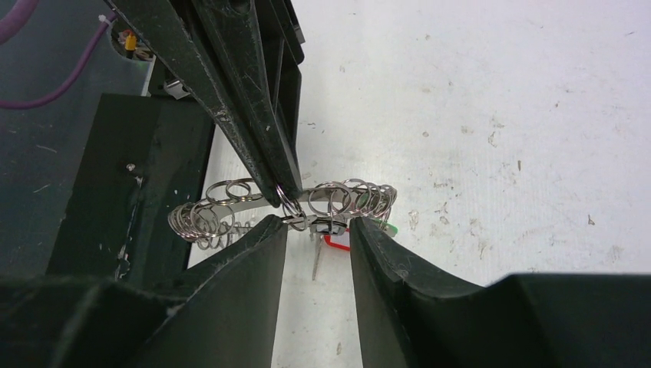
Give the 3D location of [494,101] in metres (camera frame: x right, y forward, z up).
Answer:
(0.204, 0.396, 0.098)

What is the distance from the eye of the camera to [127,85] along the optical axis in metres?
0.389

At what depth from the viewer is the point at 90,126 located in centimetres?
37.3

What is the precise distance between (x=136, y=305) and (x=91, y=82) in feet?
1.482

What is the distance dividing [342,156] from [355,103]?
6.9cm

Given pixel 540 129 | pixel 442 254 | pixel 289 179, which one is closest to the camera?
pixel 289 179

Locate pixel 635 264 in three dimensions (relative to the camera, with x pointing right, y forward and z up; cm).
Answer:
(32.5, 34.3, -8.4)

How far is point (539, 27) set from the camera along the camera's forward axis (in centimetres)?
43.0

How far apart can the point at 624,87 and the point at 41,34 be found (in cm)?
72.3

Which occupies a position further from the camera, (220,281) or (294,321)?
(294,321)

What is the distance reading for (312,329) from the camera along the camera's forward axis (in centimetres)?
31.8

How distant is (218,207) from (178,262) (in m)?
0.187

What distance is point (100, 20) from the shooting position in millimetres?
406

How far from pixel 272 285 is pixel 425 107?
1.089 ft

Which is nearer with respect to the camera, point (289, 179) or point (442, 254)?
point (289, 179)

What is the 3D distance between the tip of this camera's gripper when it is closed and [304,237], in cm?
19.8

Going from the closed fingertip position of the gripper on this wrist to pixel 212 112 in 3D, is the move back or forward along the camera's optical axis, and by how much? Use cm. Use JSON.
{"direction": "back", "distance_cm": 1.8}

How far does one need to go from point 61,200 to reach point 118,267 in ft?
0.330

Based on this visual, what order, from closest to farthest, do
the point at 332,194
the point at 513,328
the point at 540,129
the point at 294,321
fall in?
the point at 513,328 → the point at 332,194 → the point at 294,321 → the point at 540,129

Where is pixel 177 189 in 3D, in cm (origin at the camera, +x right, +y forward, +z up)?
(-15.5, 35.5, -0.7)

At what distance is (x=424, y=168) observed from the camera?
369mm

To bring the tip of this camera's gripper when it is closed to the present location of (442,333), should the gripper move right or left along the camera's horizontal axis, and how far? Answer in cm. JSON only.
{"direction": "right", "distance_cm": 2.0}

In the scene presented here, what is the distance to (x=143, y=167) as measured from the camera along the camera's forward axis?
0.360 metres

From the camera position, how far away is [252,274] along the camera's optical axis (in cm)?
8.7

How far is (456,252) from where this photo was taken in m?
0.342

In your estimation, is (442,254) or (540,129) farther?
(540,129)

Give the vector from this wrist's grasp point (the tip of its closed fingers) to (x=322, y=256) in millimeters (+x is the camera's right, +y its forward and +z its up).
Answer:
(2, 189, -56)
